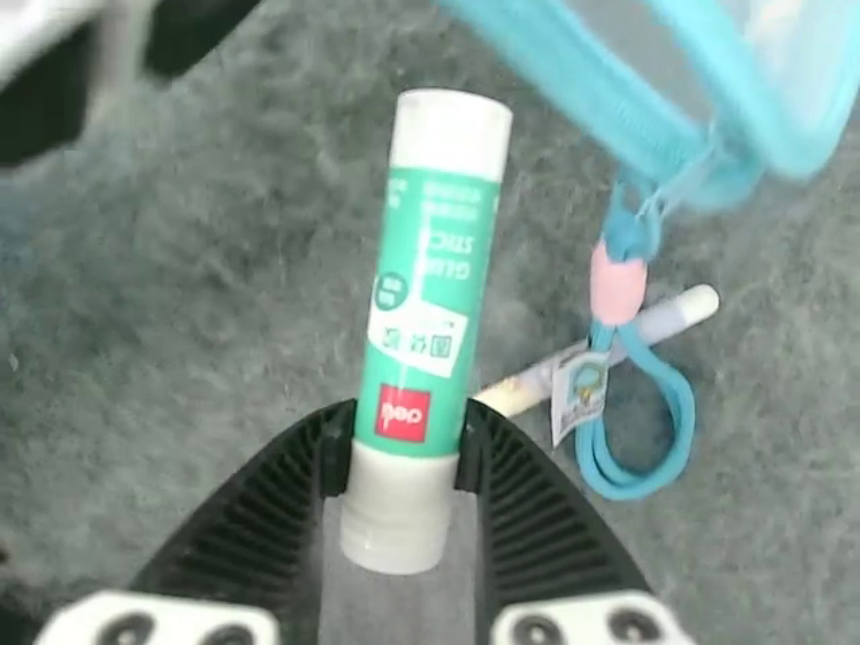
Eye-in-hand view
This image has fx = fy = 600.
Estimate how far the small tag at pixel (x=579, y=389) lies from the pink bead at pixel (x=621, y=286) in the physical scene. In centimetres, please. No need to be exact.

About 5 cm, straight-line.

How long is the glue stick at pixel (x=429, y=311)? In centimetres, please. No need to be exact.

Estimated 9 cm.

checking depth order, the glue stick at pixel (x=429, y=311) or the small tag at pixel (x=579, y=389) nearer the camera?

The glue stick is the nearer one.

